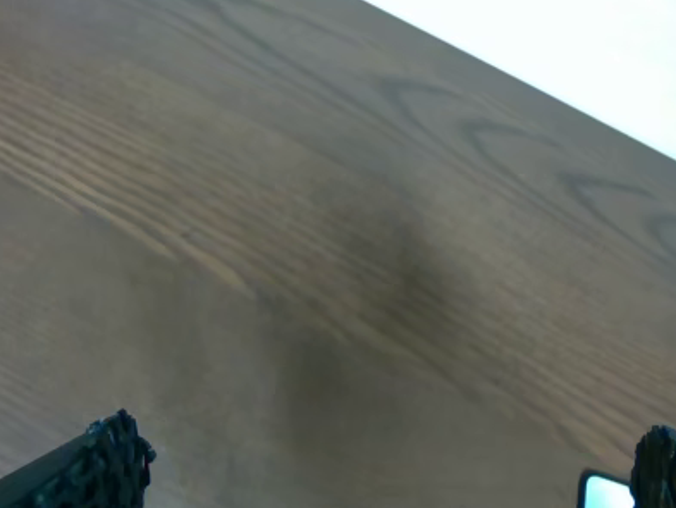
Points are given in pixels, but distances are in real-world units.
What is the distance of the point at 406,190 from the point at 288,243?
11.8 centimetres

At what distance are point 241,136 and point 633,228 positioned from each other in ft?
1.22

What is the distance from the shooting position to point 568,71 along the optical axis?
547 mm

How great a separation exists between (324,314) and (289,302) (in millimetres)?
26

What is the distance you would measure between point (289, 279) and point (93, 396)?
0.484 feet

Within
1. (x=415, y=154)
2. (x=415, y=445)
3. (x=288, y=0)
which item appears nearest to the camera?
(x=415, y=445)

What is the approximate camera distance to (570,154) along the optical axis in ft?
1.78

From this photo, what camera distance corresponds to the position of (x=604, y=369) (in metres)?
0.43

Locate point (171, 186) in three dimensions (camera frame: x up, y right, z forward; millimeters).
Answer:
(50, -125, 436)

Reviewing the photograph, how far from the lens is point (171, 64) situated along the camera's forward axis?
1.619ft

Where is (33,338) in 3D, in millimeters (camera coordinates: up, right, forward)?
(-53, -189, 364)

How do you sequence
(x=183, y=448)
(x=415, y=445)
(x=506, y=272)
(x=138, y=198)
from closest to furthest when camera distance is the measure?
(x=183, y=448) → (x=415, y=445) → (x=138, y=198) → (x=506, y=272)

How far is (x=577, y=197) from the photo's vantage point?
516mm

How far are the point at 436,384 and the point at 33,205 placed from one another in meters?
0.31

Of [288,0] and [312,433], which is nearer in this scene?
[312,433]

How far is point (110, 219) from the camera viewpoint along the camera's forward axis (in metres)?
0.41

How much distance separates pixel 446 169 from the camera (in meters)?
0.50

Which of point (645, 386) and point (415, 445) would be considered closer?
point (415, 445)

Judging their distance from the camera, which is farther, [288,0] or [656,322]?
[288,0]

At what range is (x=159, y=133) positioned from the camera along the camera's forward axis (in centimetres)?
45.7

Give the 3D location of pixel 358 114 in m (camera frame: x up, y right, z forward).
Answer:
(0.126, 0.020, 0.510)

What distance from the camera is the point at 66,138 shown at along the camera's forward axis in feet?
1.44

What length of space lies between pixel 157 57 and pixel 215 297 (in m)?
0.23
